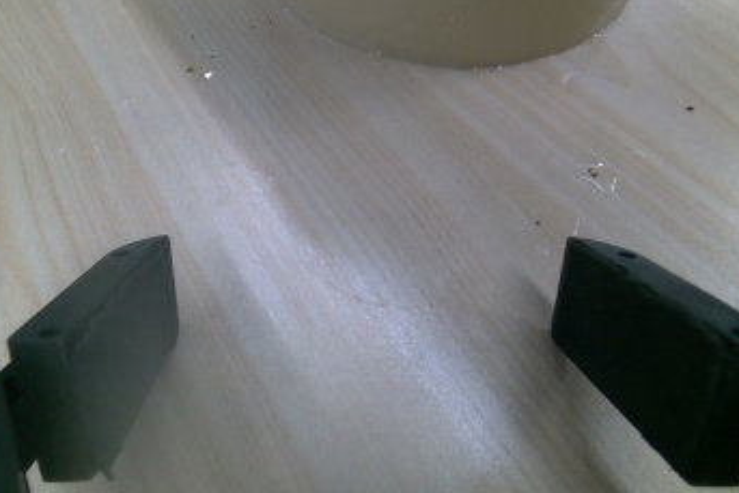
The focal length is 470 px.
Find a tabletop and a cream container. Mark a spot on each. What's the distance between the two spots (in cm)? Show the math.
Tabletop: pixel (319, 244), depth ≈ 11.2 cm
Cream container: pixel (449, 18), depth ≈ 12.6 cm
Difference across the image ≈ 7.0 cm
Depth difference = 12.6 - 11.2 = 1.4 cm
Distance = √(difference across the image² + depth difference²) = √(7.0² + 1.4²) = 7.1 cm
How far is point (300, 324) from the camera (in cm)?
10.3
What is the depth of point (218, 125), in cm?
13.0
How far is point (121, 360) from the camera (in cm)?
6.5
